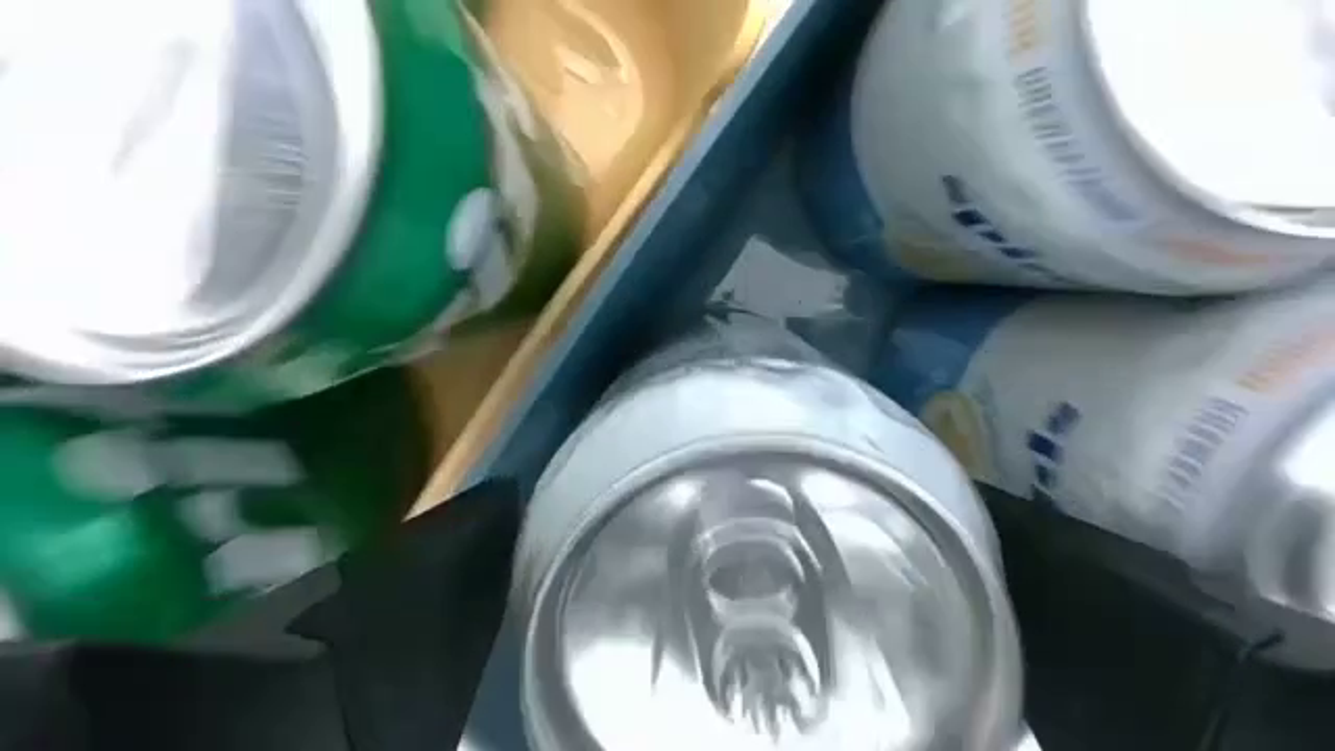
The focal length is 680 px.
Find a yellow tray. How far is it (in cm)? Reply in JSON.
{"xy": [628, 63], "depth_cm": 17.1}
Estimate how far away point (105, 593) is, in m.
0.079
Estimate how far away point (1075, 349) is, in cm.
10.5
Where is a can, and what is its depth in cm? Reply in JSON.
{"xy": [758, 560], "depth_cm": 7.5}
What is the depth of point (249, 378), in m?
0.068
